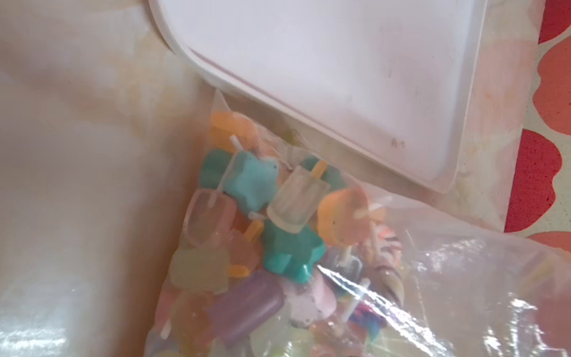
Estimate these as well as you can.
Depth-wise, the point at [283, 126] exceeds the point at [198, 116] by 1.9 inches.
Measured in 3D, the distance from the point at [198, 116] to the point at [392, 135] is 7.9 inches.
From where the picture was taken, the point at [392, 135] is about 12.7 inches away.
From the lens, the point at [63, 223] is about 4.6 inches away.
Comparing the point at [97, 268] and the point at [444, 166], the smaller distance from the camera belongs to the point at [97, 268].
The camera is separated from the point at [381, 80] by 11.7 inches.
